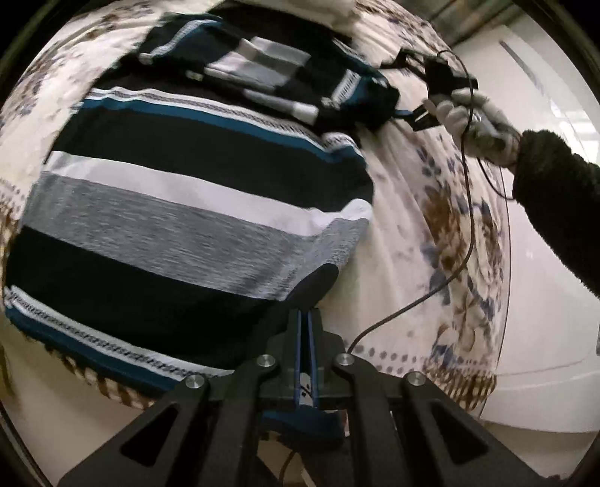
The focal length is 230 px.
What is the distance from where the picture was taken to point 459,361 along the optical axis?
30.5cm

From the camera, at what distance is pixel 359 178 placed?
27.5cm

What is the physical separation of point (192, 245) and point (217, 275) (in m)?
0.038

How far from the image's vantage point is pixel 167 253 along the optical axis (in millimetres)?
189

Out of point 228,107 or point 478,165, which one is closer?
point 228,107

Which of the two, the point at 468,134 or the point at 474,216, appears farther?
the point at 474,216

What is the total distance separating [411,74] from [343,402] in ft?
2.130

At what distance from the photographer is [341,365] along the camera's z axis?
0.252 feet

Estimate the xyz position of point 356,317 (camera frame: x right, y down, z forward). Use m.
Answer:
(0.061, 0.071, 0.247)

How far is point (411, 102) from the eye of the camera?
1.173ft

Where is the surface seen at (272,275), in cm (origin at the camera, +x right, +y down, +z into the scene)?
(-2.8, 2.0, 21.6)

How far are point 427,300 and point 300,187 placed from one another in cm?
23.0

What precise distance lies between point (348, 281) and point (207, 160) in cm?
20.7

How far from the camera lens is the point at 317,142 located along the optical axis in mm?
273

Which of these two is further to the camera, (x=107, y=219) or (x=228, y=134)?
(x=228, y=134)

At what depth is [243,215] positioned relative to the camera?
225 millimetres

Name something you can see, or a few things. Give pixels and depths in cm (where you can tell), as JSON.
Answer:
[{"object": "cable", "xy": [470, 209]}, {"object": "striped shirt", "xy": [180, 210], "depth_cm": 19.9}, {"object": "floral cloth", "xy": [413, 239], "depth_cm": 29.8}]

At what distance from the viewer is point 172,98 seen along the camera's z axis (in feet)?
0.710
